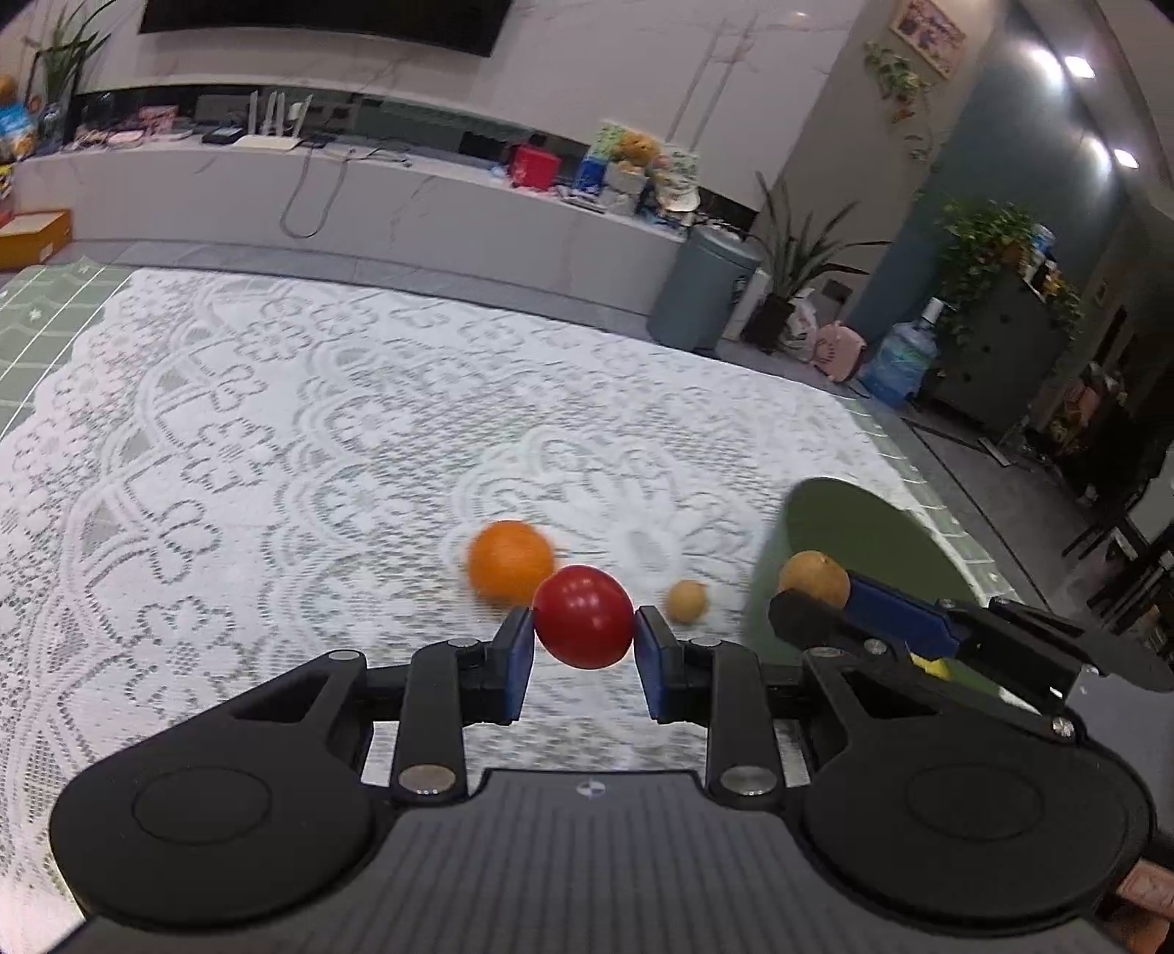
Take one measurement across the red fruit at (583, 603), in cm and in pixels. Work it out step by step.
Physical size ≈ 2.9 cm
Edges: (583, 565), (583, 668)
Size in the image = 668 - 565 = 103 px
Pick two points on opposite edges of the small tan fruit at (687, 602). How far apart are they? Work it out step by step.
Physical size ≈ 2.7 cm
Edges: (687, 580), (687, 625)
Size in the image = 625 - 580 = 45 px
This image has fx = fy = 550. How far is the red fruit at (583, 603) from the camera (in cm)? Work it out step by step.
Depth = focal length * physical size / size in the image = 550 * 2.9 / 103 = 15.5 cm
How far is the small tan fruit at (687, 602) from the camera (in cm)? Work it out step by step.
Depth = focal length * physical size / size in the image = 550 * 2.7 / 45 = 33.0 cm
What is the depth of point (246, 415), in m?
0.308
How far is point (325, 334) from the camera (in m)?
0.407
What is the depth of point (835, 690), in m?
0.081
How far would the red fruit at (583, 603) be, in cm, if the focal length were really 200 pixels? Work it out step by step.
Depth = focal length * physical size / size in the image = 200 * 2.9 / 103 = 5.6 cm
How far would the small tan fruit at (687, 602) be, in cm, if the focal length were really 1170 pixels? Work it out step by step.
Depth = focal length * physical size / size in the image = 1170 * 2.7 / 45 = 70.2 cm
